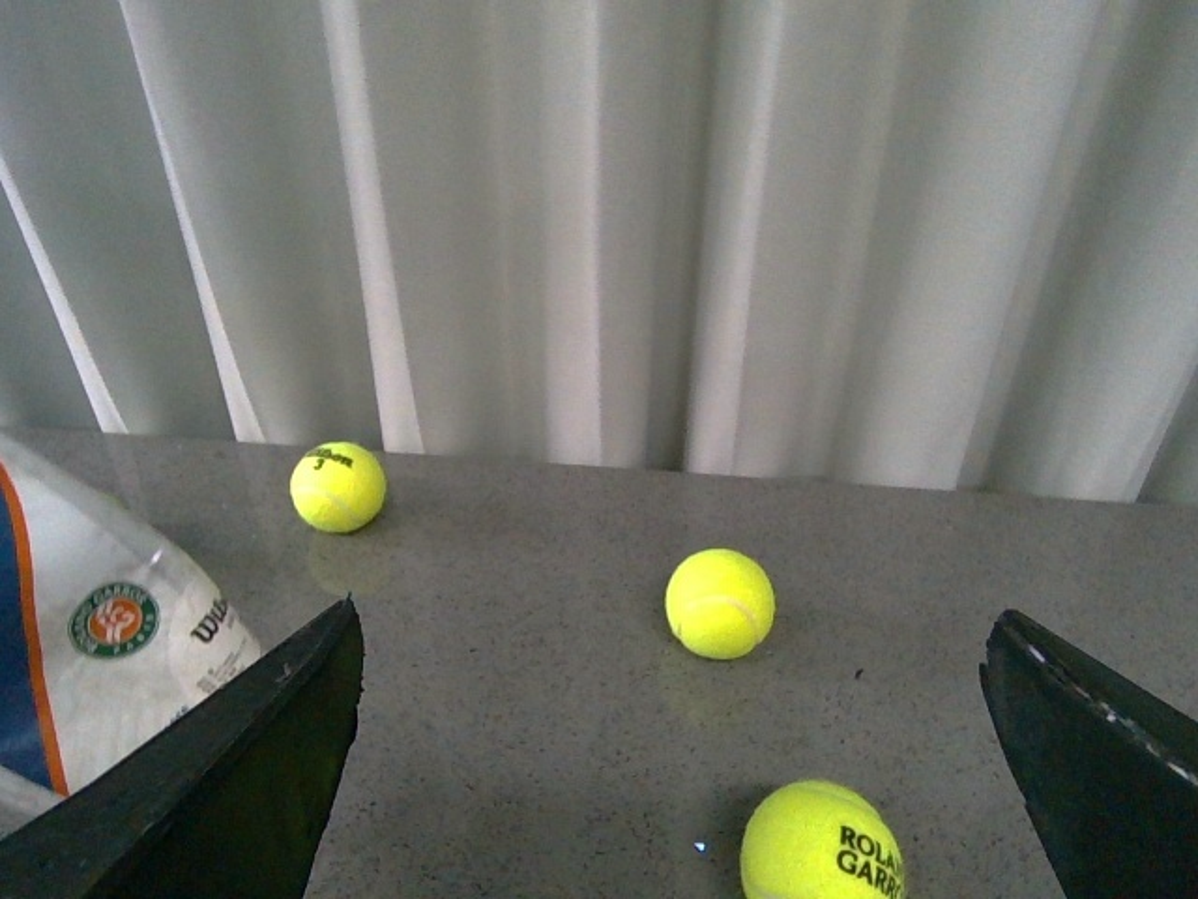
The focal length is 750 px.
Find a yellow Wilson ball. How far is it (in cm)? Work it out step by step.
Position in the image: (817, 841)
Edge pixels: (744, 840), (893, 840)
Span in pixels = 893 - 744 = 149 px
Real span ≈ 6.1 cm
Distance = focal length × real span / span in pixels = 750 × 6.1 / 149 = 30.7 cm
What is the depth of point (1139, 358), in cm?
58.6
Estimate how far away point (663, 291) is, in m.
0.61
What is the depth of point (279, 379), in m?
0.67
